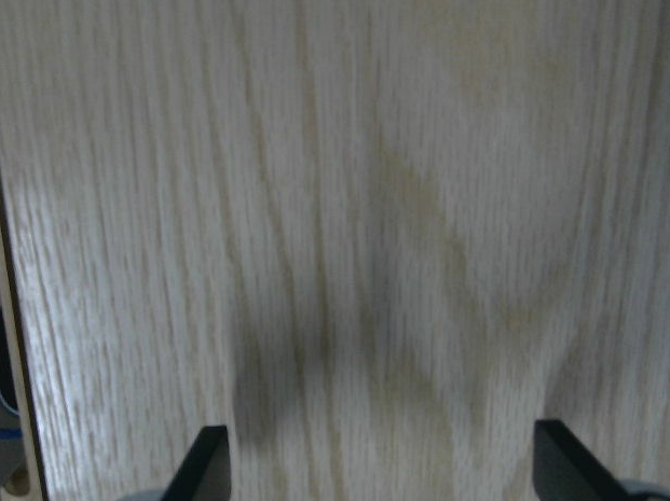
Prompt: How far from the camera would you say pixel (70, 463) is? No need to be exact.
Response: 7in.

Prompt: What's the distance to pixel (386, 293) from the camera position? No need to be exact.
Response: 6in.

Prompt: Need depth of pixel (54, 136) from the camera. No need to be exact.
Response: 6in.

